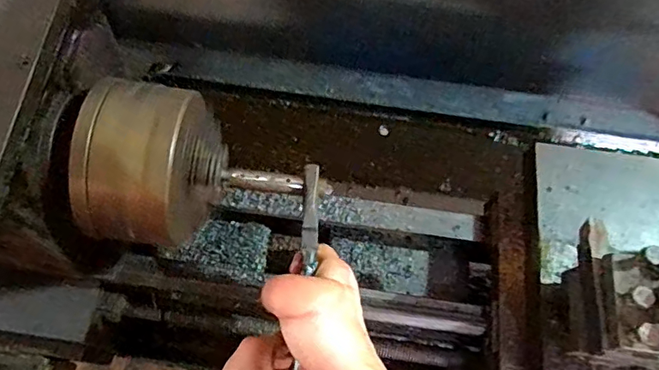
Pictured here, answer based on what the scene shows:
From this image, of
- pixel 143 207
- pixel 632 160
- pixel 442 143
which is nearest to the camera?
pixel 143 207

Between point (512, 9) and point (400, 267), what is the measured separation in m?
0.362

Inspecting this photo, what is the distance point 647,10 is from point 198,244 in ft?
1.955

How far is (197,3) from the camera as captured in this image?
688 mm

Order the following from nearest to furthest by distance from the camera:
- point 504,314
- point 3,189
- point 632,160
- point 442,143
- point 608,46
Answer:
point 3,189 → point 504,314 → point 632,160 → point 608,46 → point 442,143

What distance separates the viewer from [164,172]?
1.088 ft

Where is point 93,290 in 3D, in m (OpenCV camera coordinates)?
(-0.236, 0.106, 0.475)

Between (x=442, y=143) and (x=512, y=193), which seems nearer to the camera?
(x=512, y=193)

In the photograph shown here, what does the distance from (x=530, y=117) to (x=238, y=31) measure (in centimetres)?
45.4

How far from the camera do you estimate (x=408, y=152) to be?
0.793m

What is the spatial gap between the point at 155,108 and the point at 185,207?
73 millimetres

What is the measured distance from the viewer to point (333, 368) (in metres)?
0.322

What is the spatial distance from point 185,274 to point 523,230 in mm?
335

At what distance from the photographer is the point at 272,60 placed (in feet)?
2.486

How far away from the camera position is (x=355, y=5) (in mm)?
686

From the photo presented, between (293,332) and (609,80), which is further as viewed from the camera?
(609,80)

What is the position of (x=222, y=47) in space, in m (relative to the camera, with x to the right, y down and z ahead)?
(-0.162, -0.203, 0.744)

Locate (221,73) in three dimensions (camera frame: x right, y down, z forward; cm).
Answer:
(-16.9, -17.2, 77.0)

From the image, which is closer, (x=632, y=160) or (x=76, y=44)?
(x=76, y=44)

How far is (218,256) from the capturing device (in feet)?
1.743

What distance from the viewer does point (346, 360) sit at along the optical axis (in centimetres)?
32.6

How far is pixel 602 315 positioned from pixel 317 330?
0.209 m

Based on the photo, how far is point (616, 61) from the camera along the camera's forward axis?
0.724 meters
